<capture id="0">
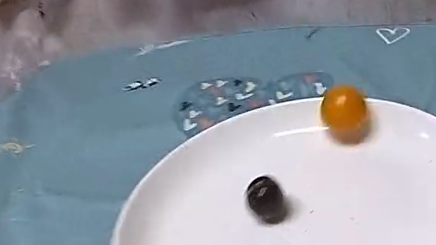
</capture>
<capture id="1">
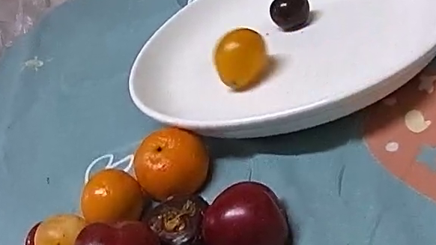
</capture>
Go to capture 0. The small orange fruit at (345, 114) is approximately 3.9 cm in width.
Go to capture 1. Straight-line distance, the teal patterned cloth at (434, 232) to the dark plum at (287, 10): 23.1 cm.
